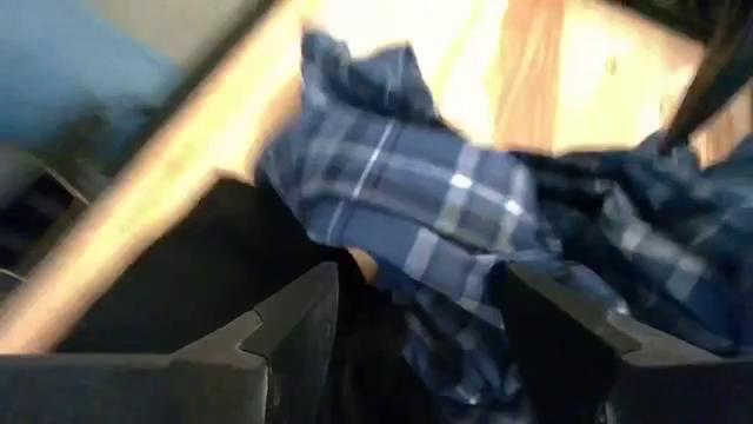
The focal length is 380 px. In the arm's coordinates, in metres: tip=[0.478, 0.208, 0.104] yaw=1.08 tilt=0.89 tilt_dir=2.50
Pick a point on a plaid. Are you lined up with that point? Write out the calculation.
Plaid: pixel (435, 212)
Spot straight below the gripper: (416, 277)
Offset right in the image ≈ 0.002 m
Offset up in the image ≈ 0.015 m
Image right, in the arm's axes = (cos(yaw), sin(yaw)) = (cos(1.08), sin(1.08)) = (0.471, 0.882)
Image up, in the arm's axes = (-sin(yaw), cos(yaw)) = (-0.882, 0.471)
Move = offset right × image right + offset up × image up = 0.002 × (0.471, 0.882) + 0.015 × (-0.882, 0.471) = (-0.012, 0.009) m
New position = tip + move = (0.478, 0.208) + (-0.012, 0.009) = (0.466, 0.217) m
Length of the move = √((-0.012)² + 0.009²) = 0.015 m
Lined up (within 0.02 m)? 0.015 < 0.02, so yes
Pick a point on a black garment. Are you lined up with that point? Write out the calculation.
Black garment: pixel (201, 271)
Spot straight below the gripper: (416, 277)
Offset right in the image ≈ -0.084 m
Offset up in the image ≈ 0.029 m
Image right, in the arm's axes = (cos(yaw), sin(yaw)) = (cos(1.08), sin(1.08)) = (0.471, 0.882)
Image up, in the arm's axes = (-sin(yaw), cos(yaw)) = (-0.882, 0.471)
Move = offset right × image right + offset up × image up = -0.084 × (0.471, 0.882) + 0.029 × (-0.882, 0.471) = (-0.065, -0.060) m
New position = tip + move = (0.478, 0.208) + (-0.065, -0.060) = (0.413, 0.148) m
Length of the move = √((-0.065)² + (-0.060)²) = 0.088 m
Lined up (within 0.02 m)? 0.088 ≥ 0.02, so no
